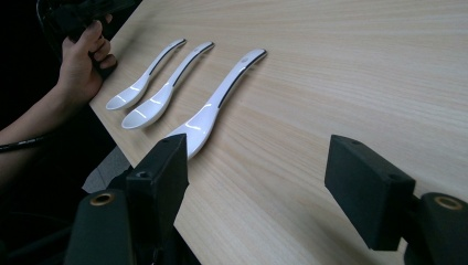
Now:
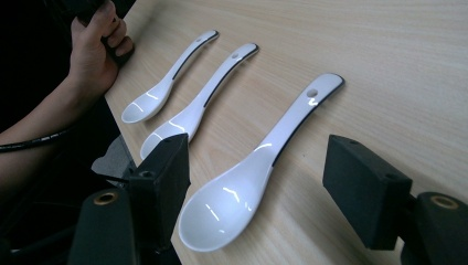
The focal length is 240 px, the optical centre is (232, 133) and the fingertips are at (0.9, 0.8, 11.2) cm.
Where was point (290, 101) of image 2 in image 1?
[230, 69]
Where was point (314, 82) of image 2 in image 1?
[246, 54]
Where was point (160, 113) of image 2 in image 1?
[139, 101]
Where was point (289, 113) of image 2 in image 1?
[228, 76]
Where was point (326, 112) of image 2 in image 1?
[255, 72]
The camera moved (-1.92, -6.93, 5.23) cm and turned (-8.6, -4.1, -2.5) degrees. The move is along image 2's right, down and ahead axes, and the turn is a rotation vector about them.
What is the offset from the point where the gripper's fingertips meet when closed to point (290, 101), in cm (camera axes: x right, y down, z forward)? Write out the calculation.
Same point in image 1: (230, 69)
Lens distortion: small
Corrected for the turn = (230, 69) rotated by (8.6, 4.1, 2.5) degrees = (251, 29)
Parallax in y = 29 - 101 = -72 px
Pixels from centre = 29 - 133 = -104 px
Depth = (focal length × move down - pixels from centre × move ahead) / parallax = (240 × (-6.93) - (-104) × 5.23) / (-72) = (-1663.2 - (-543.92)) / (-72) = -1119.28 / (-72) = 15.5 cm
Right of the camera = (x - centre x) × depth / focal length = (290 - 232) × 15.5 / 240 = 3.7 cm
Down from the camera = (y - centre y) × depth / focal length = (101 - 133) × 15.5 / 240 = -2.1 cm
Offset = (right, down, depth) - fingertips = (3.7, -2.1, 15.5) - (0.9, 0.8, 11.2) = (2.8, -2.9, 4.3) cm
If I closed now, would that point be between the fingertips? no
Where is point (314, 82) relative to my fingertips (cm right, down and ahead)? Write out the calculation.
Same point in image 1: (246, 54)
Lens distortion: small
Corrected for the turn = (246, 54) rotated by (8.6, 4.1, 2.5) degrees = (269, 12)
Parallax in y = 12 - 82 = -70 px
Pixels from centre = 12 - 133 = -121 px
Depth = (focal length × move down - pixels from centre × move ahead) / parallax = (240 × (-6.93) - (-121) × 5.23) / (-70) = (-1663.2 - (-632.83)) / (-70) = -1030.37 / (-70) = 14.7 cm
Right of the camera = (x - centre x) × depth / focal length = (314 - 232) × 14.7 / 240 = 5.0 cm
Down from the camera = (y - centre y) × depth / focal length = (82 - 133) × 14.7 / 240 = -3.1 cm
Offset = (right, down, depth) - fingertips = (5.0, -3.1, 14.7) - (0.9, 0.8, 11.2) = (4.1, -3.9, 3.5) cm
If I closed now, would that point be between the fingertips? no
